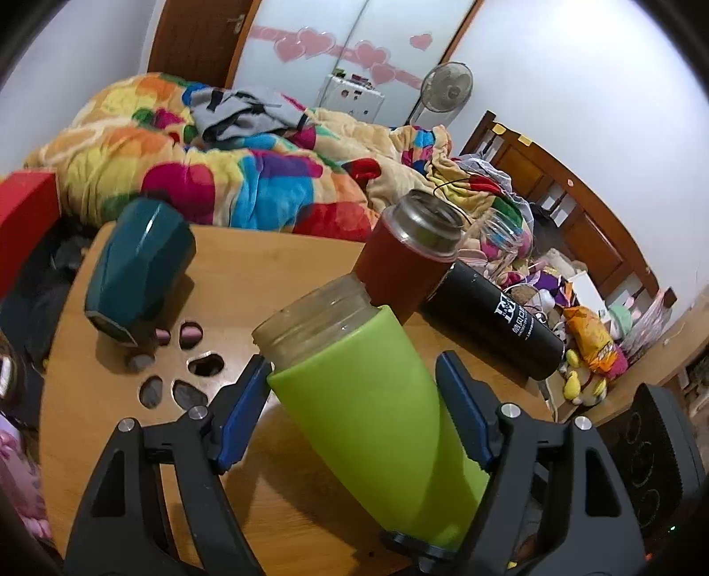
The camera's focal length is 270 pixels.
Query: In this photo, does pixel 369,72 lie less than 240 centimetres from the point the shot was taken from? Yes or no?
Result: Yes
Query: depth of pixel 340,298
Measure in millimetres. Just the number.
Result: 104
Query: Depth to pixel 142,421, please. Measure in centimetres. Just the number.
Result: 12.0
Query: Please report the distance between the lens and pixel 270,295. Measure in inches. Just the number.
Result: 9.3
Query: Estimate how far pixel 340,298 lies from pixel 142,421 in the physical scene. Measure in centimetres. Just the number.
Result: 15.7
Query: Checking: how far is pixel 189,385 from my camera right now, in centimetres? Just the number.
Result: 15.3
